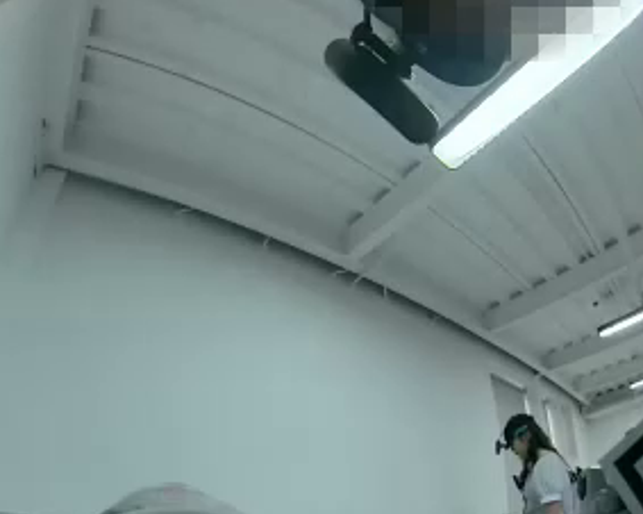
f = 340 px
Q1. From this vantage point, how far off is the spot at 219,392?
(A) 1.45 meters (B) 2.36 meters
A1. A

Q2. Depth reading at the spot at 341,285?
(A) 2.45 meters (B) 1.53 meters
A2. A

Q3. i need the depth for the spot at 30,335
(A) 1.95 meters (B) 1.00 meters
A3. B

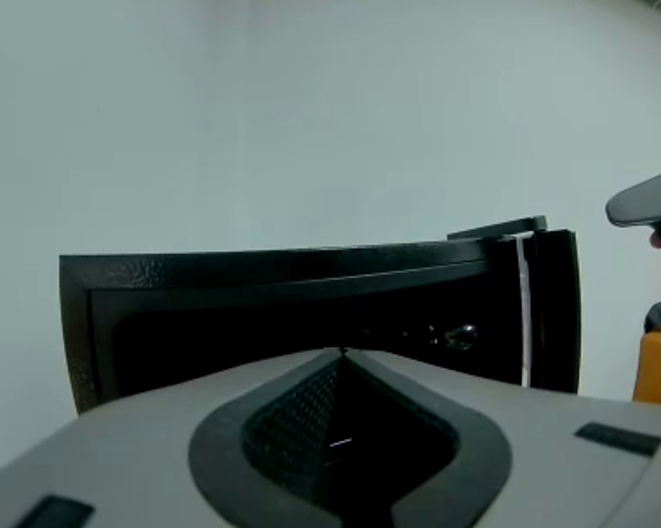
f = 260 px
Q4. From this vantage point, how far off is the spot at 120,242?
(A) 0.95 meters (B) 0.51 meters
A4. B

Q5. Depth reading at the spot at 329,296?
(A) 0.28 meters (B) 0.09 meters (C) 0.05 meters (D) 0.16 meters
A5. D

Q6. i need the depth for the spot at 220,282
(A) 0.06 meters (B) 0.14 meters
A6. B

